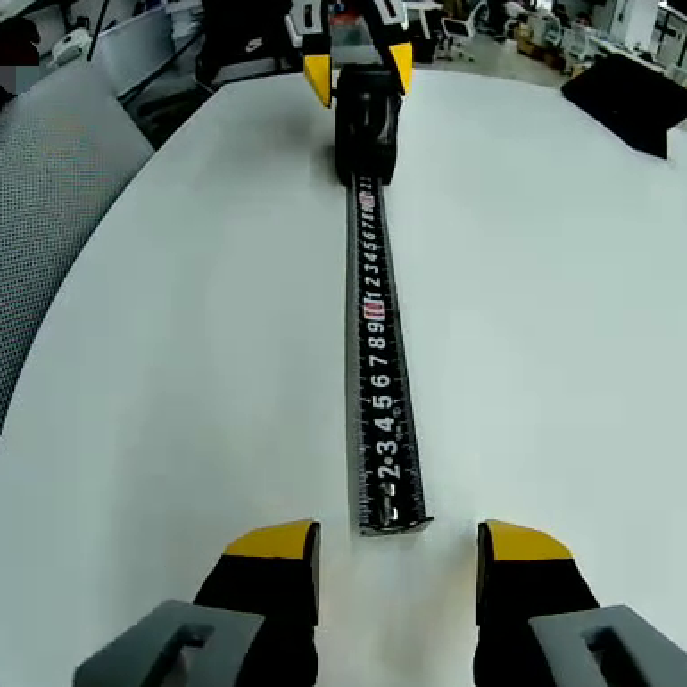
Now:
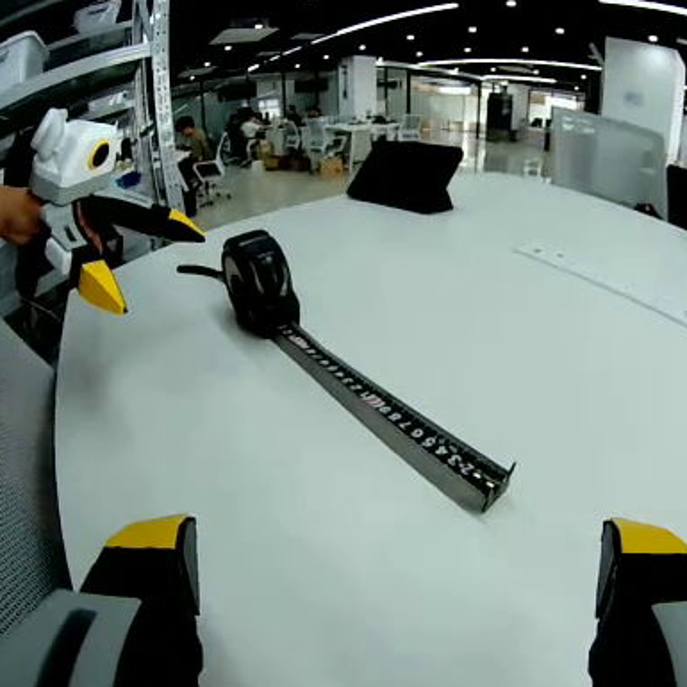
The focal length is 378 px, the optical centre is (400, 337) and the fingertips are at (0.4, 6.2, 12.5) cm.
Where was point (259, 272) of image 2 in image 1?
[355, 108]
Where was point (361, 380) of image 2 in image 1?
[386, 276]
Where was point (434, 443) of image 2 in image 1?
[386, 408]
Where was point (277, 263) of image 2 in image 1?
[377, 103]
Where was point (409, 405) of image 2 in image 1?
[404, 340]
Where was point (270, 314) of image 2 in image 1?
[354, 159]
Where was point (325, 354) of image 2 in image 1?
[381, 227]
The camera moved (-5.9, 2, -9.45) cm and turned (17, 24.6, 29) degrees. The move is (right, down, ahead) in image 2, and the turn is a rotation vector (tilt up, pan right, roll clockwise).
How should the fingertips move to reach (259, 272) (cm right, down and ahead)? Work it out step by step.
Same point in image 1: (355, 108)
Lens distortion: large, but it mostly cancels out here
Corrected for the turn = (355, 108) rotated by (-17, -24.6, -29) degrees = (98, 303)
Shift in x = 98 - 259 = -161 px
Pixels from centre = 98 - 400 = -302 px
Depth = (focal length * move right - pixels from centre * move ahead) / shift = (378 * (-5.9) - (-302) * (-9.45)) / (-161) = (-2230.2 - 2853.9) / (-161) = -5084.1 / (-161) = 31.6 cm
Right of the camera ≈ -12.5 cm
Down from the camera ≈ -5.8 cm
From the fingertips = (right, down, depth) - fingertips = (-12.5, -5.8, 31.6) - (0.4, 6.2, 12.5) = (-12.9, -12.0, 19.1) cm
If I closed now, would that point be between the fingertips? no
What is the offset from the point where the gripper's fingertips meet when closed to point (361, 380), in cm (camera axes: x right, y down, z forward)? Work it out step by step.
Same point in image 1: (386, 276)
Lens distortion: small
Corrected for the turn = (386, 276) rotated by (-17, -24.6, -29) degrees = (213, 447)
Shift in x = 213 - 361 = -148 px
Pixels from centre = 213 - 400 = -187 px
Depth = (focal length * move right - pixels from centre * move ahead) / shift = (378 * (-5.9) - (-187) * (-9.45)) / (-148) = (-2230.2 - 1767.15) / (-148) = -3997.35 / (-148) = 27.0 cm
Right of the camera = (x - centre x) * depth / focal length = (361 - 400) * 27.0 / 378 = -2.8 cm
Down from the camera = (y - centre y) * depth / focal length = (380 - 337) * 27.0 / 378 = 3.1 cm
From the fingertips = (right, down, depth) - fingertips = (-2.8, 3.1, 27.0) - (0.4, 6.2, 12.5) = (-3.2, -3.1, 14.5) cm
If I closed now, would that point be between the fingertips? no
